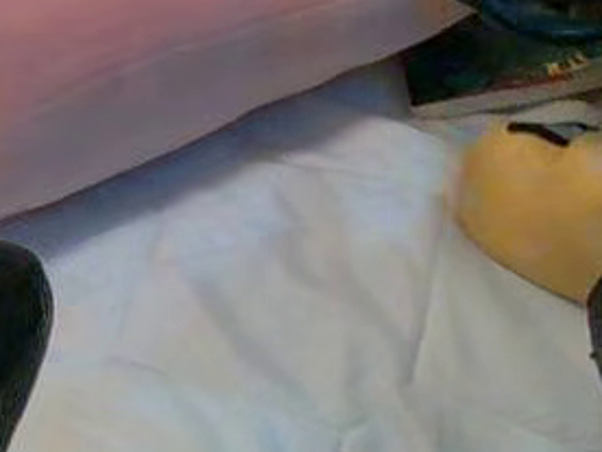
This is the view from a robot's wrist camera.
Q: Need depth of point [16, 79] from the camera.
Options: 0.295m | 0.469m
A: 0.295m
Q: Could you estimate how far point [511, 361] is from the camera?
Options: 0.344m | 0.660m
A: 0.344m
Q: How far from the camera would you say point [539, 376] is?
Options: 0.166m | 0.239m | 0.116m | 0.343m
A: 0.343m
Q: Find the depth of point [149, 394].
Options: 0.554m | 0.319m | 0.960m | 1.664m
A: 0.319m
